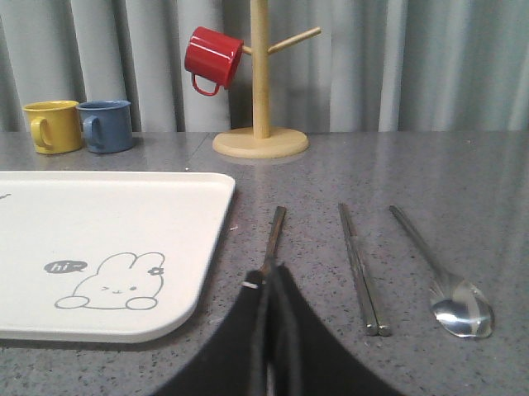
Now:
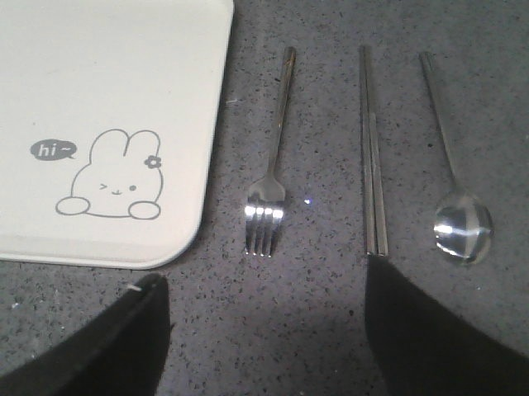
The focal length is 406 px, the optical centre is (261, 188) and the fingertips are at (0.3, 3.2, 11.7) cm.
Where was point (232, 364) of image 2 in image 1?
out of view
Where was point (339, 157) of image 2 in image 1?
[330, 266]
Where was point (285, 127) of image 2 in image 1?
[279, 248]
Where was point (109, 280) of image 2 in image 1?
[93, 359]
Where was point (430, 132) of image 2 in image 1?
[410, 249]
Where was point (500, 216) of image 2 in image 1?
[496, 302]
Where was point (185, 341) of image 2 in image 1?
out of view
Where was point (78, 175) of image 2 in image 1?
[84, 282]
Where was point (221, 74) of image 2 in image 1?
[223, 219]
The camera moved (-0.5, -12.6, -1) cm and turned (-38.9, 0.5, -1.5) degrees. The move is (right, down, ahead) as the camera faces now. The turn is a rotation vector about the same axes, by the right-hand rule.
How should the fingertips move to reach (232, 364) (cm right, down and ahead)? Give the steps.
Same point in image 1: out of view, so can't triangulate
Depth ≈ 22.3 cm
Right of the camera = (x − centre x) × depth ÷ focal length = (232 − 261) × 22.3 ÷ 406 = -1.6 cm
Down from the camera = (y − centre y) × depth ÷ focal length = (364 − 188) × 22.3 ÷ 406 = 9.7 cm
From the fingertips = (right, down, depth) − fingertips = (-1.6, 9.7, 22.3) − (0.3, 3.2, 11.7) = (-1.9, 6.5, 10.6) cm
Between the fingers? no
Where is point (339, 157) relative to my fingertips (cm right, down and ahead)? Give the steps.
Same point in image 1: (330, 266)
Lens distortion: small
With the camera's turn undone = (330, 266) rotated by (38.9, -0.5, 1.5) degrees = (335, -26)
Shift in y = -26 − 157 = -183 px
Pixels from centre = -26 − 188 = -214 px
Depth = (focal length × move down − pixels from centre × move ahead) ÷ shift = (406 × (-12.6) − (-214) × (-1)) ÷ (-183) = (-5115.6 − 214) ÷ (-183) = -5329.6 ÷ (-183) = 29.1 cm
Right of the camera = (x − centre x) × depth ÷ focal length = (339 − 261) × 29.1 ÷ 406 = 5.6 cm
Down from the camera = (y − centre y) × depth ÷ focal length = (157 − 188) × 29.1 ÷ 406 = -2.2 cm
From the fingertips = (right, down, depth) − fingertips = (5.6, -2.2, 29.1) − (0.3, 3.2, 11.7) = (5.3, -5.4, 17.4) cm
Between the fingers? no
